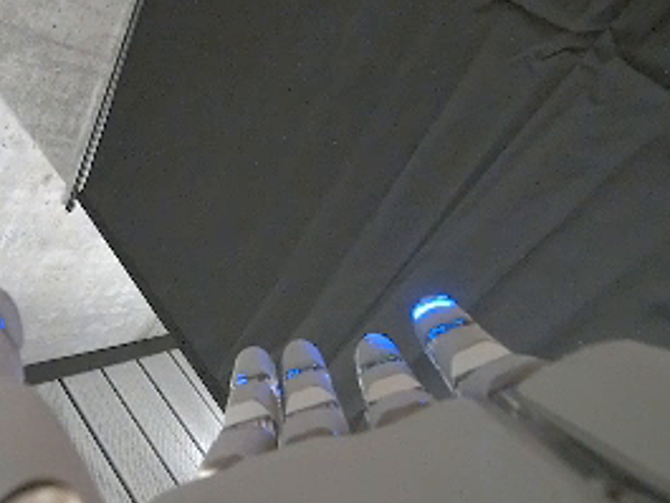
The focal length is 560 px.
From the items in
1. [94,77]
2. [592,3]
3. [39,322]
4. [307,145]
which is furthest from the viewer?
[39,322]

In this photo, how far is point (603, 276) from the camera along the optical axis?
800mm

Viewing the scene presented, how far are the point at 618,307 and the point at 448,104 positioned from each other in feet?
1.00

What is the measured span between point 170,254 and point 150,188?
138 mm

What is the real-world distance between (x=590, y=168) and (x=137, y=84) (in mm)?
807

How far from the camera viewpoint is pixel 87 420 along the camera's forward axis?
167.3 centimetres

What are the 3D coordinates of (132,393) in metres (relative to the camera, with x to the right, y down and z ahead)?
(-0.723, 0.472, 1.899)

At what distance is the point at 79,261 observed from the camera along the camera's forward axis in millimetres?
1506

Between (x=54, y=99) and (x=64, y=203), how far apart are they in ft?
1.02

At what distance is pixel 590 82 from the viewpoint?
0.78 metres

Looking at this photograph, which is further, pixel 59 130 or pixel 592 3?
pixel 59 130

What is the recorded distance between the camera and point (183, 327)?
113.3cm

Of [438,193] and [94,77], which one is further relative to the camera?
[94,77]

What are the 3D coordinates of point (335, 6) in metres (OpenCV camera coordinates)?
(-0.013, -0.338, 0.912)

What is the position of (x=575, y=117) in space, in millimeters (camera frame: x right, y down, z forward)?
(260, -140, 788)

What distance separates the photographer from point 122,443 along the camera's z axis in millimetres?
1718

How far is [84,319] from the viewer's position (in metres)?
1.73

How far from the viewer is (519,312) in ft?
2.77

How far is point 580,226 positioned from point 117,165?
86.2 cm

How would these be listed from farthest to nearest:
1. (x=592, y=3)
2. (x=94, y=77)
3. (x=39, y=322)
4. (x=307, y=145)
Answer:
(x=39, y=322)
(x=94, y=77)
(x=307, y=145)
(x=592, y=3)

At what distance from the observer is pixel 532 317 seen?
83.7 cm

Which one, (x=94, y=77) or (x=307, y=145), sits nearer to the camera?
(x=307, y=145)

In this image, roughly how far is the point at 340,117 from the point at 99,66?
1.836ft
